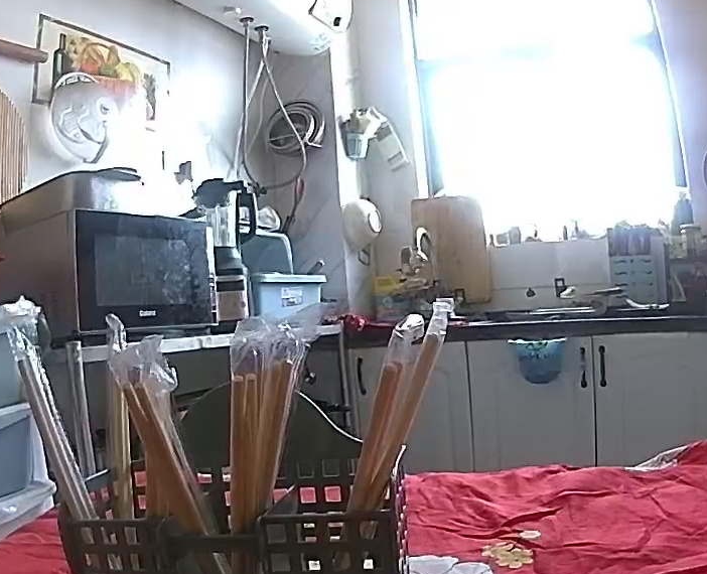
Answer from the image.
**Now find how far the spot at pixel column 200, row 67 is from the microwave seen at column 147, row 274. I need it in meters. Round it. Format: JSON**
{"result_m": 1.2}

**Along the viewing direction, how far away is the microwave seen at column 147, row 274? I need it in meters. Round it. Format: JSON**
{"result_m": 1.3}

**What is the distance between the camera and the spot at pixel column 361, row 144? I need it in meters. Round it. Format: JSON**
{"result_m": 2.6}

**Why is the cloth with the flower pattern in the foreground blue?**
The flowered cloth is actually red, not blue.

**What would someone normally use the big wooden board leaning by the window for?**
It is normally used as a surface for chopping and cutting food.

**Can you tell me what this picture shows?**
It shows a bright kitchen with a window, cabinets and appliances, seen from behind a dark plastic basket holding sticks with plastic bags over their tops.

**Estimate the true distance between the spot at pixel column 130, row 235 and the spot at pixel column 361, row 144. I need it in meters. Round it. Format: JSON**
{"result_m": 1.5}

